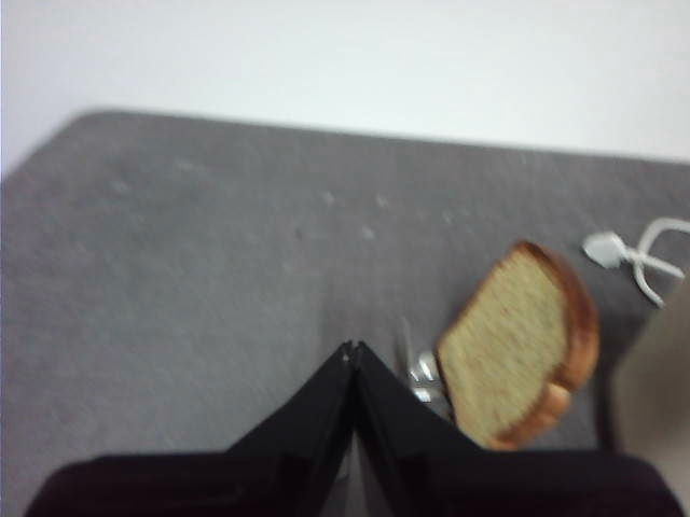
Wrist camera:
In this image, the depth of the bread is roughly 29.5 centimetres.
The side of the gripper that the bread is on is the right.
